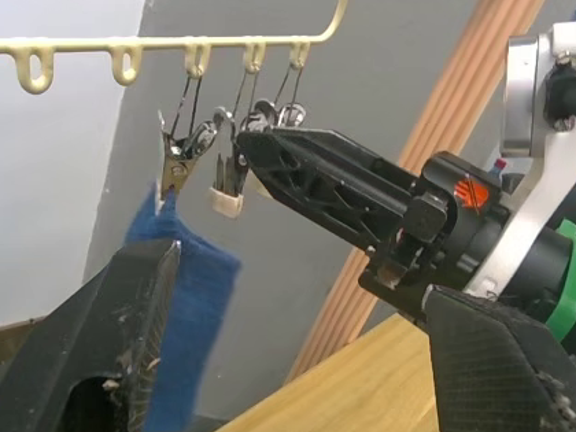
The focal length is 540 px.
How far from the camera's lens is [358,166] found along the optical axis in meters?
0.204

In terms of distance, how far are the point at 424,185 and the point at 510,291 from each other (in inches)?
1.93

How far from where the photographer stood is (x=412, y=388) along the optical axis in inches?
20.30

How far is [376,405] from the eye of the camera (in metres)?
0.488

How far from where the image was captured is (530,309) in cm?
19.6

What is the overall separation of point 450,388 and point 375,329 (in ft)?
1.726

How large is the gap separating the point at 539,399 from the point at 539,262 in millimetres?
138

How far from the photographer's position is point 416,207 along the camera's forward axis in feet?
0.620

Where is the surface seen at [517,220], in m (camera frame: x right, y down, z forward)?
(0.079, 0.002, 0.189)

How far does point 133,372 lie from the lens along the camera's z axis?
0.063 metres

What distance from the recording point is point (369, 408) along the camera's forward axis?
48.4cm

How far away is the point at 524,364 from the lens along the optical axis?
72 millimetres

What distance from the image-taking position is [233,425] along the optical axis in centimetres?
44.1

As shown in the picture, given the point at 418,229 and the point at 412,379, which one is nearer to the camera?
the point at 418,229

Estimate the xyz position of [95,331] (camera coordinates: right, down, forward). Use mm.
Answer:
(-25, 15, 68)

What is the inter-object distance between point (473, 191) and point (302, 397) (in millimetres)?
340

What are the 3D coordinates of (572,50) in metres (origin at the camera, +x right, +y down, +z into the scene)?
(0.084, -0.049, 0.165)

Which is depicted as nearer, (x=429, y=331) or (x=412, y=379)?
(x=429, y=331)

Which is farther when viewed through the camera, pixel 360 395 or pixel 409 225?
pixel 360 395

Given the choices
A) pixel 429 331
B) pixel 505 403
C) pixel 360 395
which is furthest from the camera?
pixel 360 395

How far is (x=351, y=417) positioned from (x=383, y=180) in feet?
1.083

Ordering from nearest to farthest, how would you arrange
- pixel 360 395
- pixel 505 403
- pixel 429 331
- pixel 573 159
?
pixel 505 403 < pixel 429 331 < pixel 573 159 < pixel 360 395
